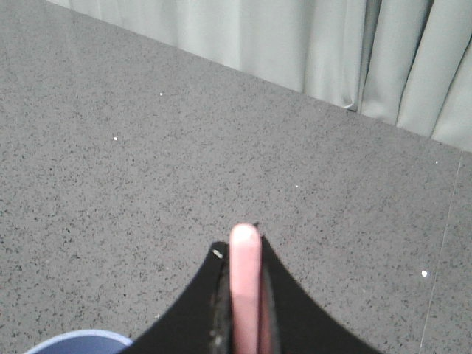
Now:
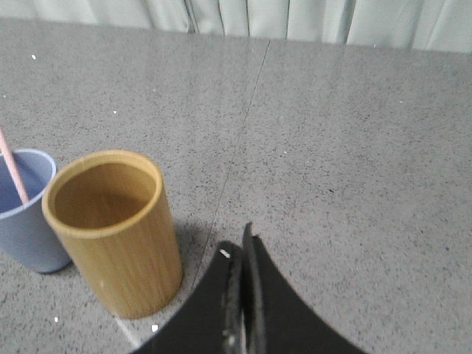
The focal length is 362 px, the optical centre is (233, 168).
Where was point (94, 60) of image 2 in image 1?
[229, 118]
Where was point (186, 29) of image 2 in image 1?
[345, 106]
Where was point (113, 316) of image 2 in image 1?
out of view
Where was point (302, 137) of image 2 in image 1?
out of view
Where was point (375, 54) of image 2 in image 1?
out of view
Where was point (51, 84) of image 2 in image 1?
[172, 138]
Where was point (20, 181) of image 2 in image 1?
out of view
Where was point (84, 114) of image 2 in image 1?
[203, 197]
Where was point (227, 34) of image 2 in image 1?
[400, 127]
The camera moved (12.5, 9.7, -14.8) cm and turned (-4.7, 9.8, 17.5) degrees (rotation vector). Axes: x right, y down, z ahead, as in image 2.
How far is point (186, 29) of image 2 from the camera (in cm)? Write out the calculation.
Match in image 1: (345, 106)
Lens distortion: small
Without the rotation = (345, 106) rotated by (4.7, -9.8, -17.5) degrees = (255, 56)
Shift in x = 255 − 186 = 69 px
Pixels from centre = 255 − 233 = 22 px
Depth = (focal length × move right − pixels from centre × move ahead) ÷ shift = (362 × 12.5 − 22 × (-14.8)) ÷ 69 = (4525 − (-325.6)) ÷ 69 = 4850.6 ÷ 69 = 70.3 cm
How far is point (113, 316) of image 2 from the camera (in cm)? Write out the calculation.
Match in image 1: out of view, so can't triangulate
Depth by eye ≈ 32.3 cm
